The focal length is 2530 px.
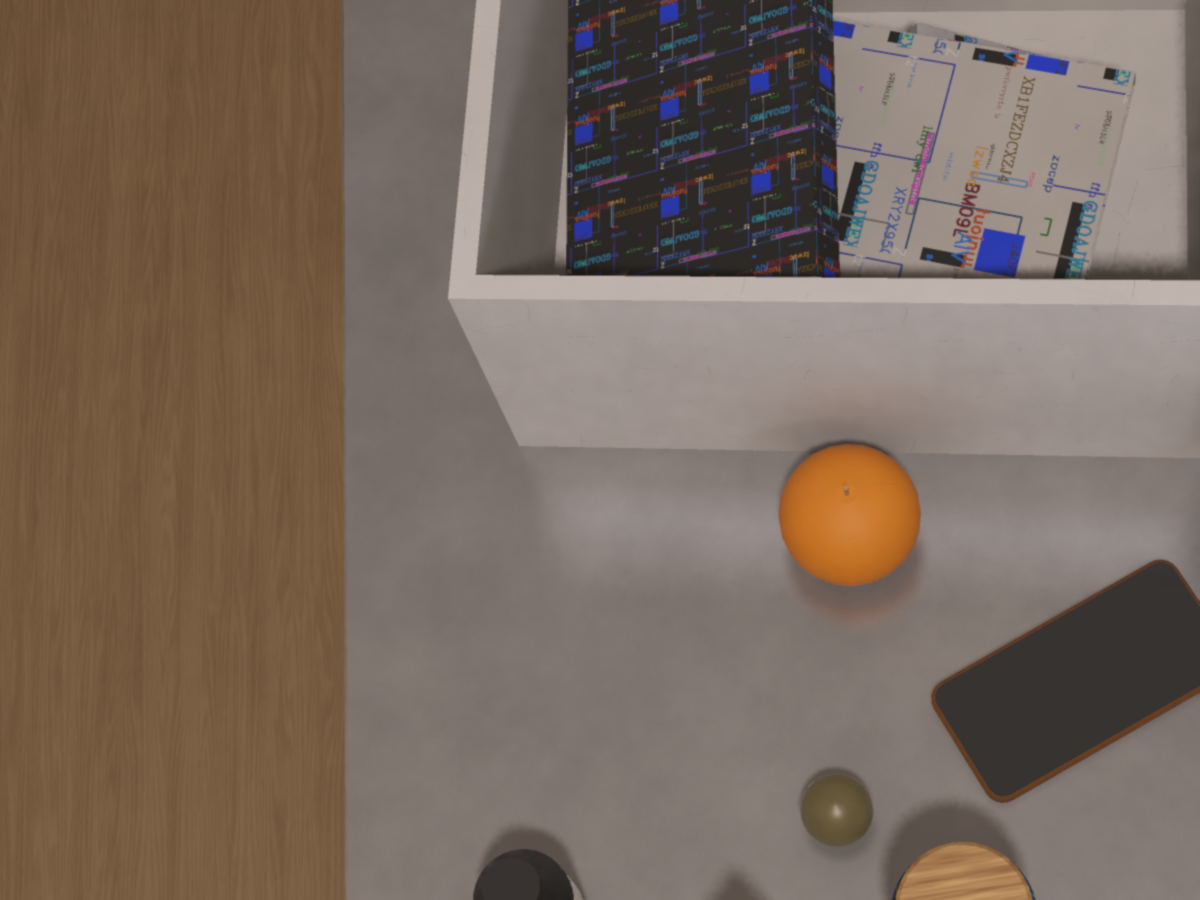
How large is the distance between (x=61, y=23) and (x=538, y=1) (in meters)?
1.217

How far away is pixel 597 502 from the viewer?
1.475 m

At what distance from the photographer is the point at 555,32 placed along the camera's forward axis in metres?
1.516

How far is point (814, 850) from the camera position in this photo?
4.557 feet

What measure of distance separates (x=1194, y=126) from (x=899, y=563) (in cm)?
30.4

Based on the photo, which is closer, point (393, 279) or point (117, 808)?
point (393, 279)

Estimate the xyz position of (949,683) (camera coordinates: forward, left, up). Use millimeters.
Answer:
(1402, -194, -129)

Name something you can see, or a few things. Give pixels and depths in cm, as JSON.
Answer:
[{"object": "phone", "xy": [1075, 682], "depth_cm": 139.3}]

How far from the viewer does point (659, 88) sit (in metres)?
1.402

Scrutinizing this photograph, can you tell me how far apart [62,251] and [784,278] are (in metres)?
1.346

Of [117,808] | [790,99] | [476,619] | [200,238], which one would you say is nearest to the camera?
[790,99]

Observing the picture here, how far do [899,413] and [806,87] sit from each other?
19.0 centimetres

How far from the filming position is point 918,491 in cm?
145.1

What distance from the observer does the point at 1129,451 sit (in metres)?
1.433

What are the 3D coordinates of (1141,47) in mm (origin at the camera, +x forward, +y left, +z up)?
(1525, -326, 243)

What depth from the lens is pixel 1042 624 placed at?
1408mm

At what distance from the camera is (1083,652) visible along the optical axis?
4.587 ft

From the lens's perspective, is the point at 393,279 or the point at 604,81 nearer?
the point at 604,81
